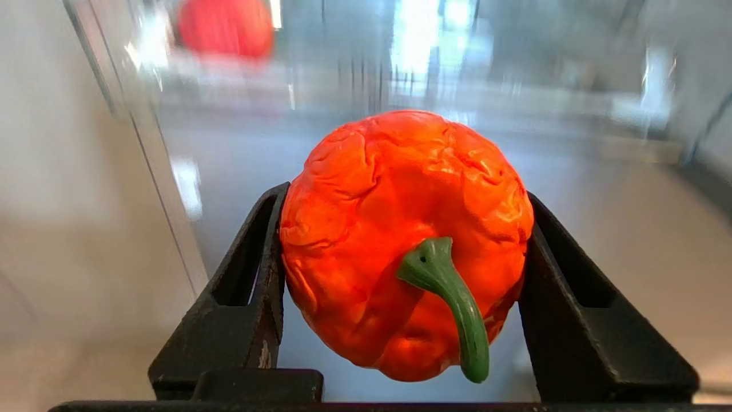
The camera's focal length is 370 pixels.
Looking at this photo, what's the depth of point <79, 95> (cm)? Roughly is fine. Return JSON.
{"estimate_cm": 54}

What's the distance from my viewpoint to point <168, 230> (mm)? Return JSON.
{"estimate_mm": 692}

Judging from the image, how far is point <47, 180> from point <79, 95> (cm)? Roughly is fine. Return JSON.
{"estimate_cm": 20}

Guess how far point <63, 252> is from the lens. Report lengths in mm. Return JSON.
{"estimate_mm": 744}

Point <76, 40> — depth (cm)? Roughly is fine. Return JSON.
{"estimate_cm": 50}

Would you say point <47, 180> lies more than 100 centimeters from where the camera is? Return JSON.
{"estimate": false}

